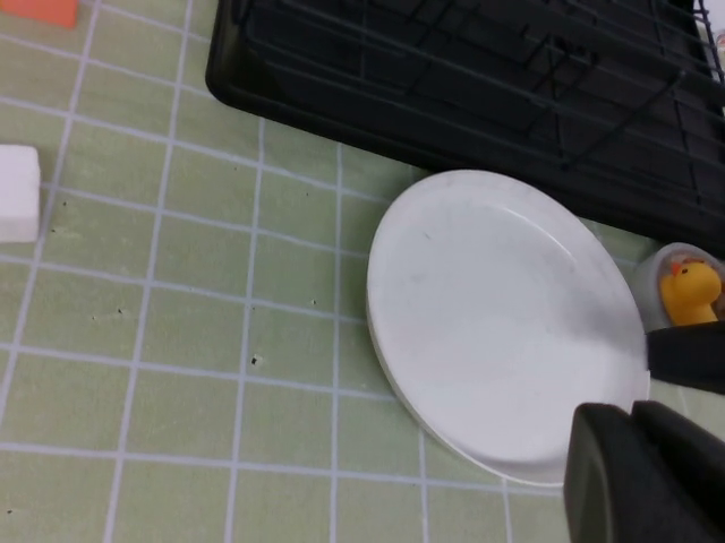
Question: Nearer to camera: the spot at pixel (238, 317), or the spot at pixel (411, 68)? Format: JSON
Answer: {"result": "spot at pixel (238, 317)"}

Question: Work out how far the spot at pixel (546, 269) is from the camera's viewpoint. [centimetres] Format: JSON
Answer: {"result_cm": 46.4}

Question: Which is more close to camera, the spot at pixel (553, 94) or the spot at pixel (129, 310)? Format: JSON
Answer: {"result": "spot at pixel (129, 310)"}

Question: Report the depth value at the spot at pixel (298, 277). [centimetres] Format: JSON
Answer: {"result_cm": 38.0}

